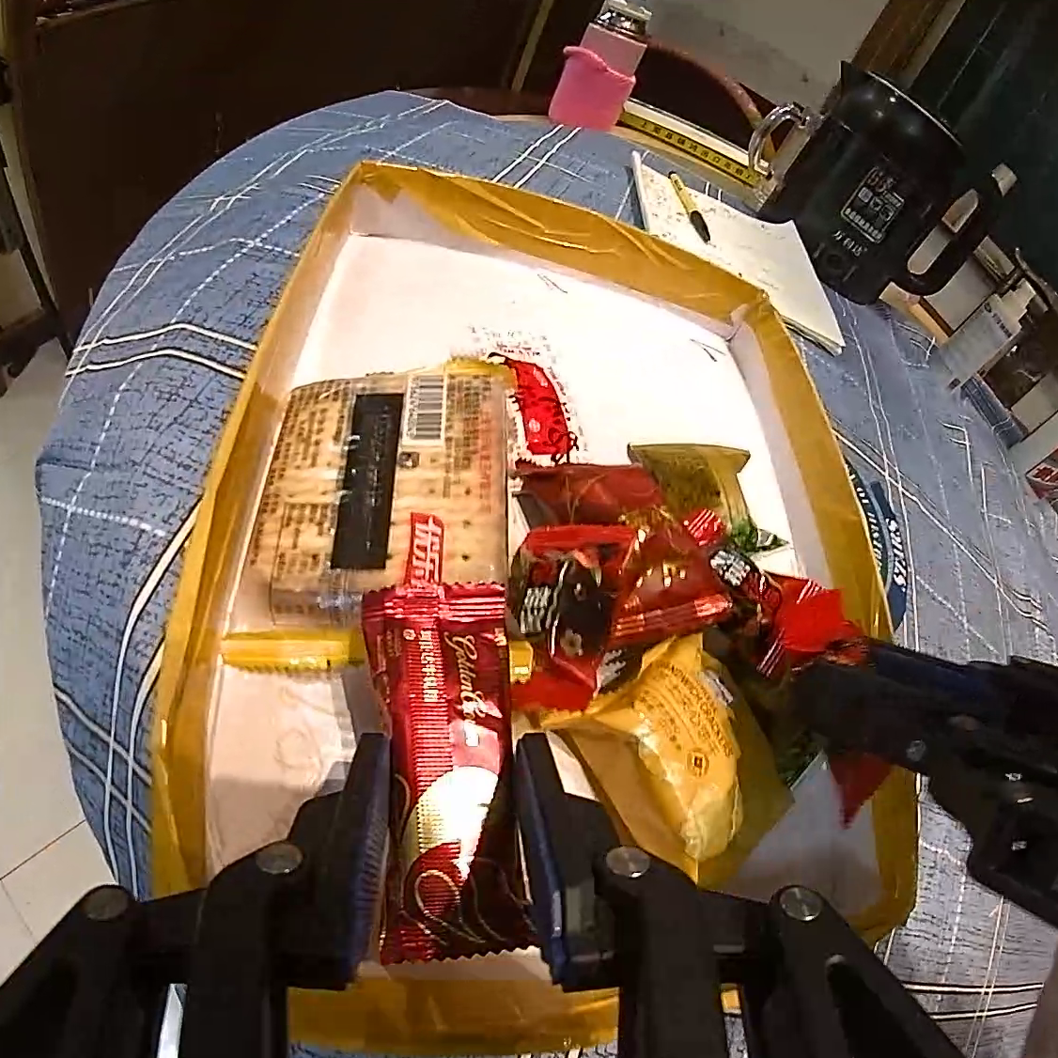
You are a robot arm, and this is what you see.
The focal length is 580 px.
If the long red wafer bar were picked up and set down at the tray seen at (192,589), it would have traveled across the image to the left.
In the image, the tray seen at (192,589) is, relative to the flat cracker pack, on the left.
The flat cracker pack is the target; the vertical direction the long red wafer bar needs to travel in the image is up.
